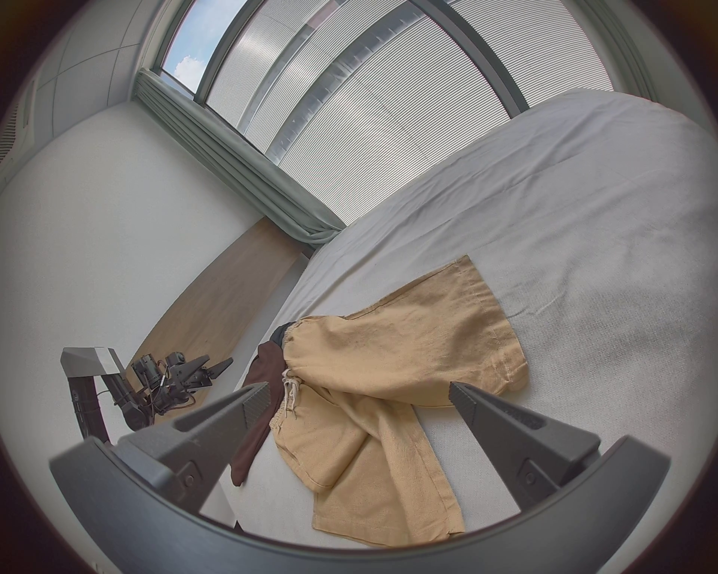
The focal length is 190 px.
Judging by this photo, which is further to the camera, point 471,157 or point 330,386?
point 471,157

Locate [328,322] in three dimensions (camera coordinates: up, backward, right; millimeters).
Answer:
(-79, -432, -70)

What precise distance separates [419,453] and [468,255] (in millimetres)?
304

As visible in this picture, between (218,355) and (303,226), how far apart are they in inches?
38.16

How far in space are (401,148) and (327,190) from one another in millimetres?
562

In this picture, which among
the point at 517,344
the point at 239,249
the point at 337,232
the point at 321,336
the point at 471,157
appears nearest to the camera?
the point at 517,344

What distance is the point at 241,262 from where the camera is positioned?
107.1 centimetres

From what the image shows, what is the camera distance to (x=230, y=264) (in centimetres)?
102.0

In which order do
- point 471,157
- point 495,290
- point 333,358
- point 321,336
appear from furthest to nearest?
point 471,157, point 321,336, point 333,358, point 495,290

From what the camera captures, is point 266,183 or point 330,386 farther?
point 266,183

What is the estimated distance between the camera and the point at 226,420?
53 mm

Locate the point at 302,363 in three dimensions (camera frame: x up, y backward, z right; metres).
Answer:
(-0.147, -0.355, -0.110)

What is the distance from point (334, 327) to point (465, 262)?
0.279 meters

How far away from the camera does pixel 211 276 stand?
917 millimetres

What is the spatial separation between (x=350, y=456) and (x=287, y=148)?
5.017ft

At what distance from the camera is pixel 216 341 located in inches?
32.11

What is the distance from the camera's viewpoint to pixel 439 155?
949 millimetres

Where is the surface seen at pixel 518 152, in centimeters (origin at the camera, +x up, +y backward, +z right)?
(38.1, -37.9, 45.1)

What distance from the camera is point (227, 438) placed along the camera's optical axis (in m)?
0.051

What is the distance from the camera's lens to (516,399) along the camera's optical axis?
0.441 feet

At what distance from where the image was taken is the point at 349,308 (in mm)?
501

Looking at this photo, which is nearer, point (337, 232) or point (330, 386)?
point (330, 386)

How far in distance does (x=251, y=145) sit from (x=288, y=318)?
4.150 ft
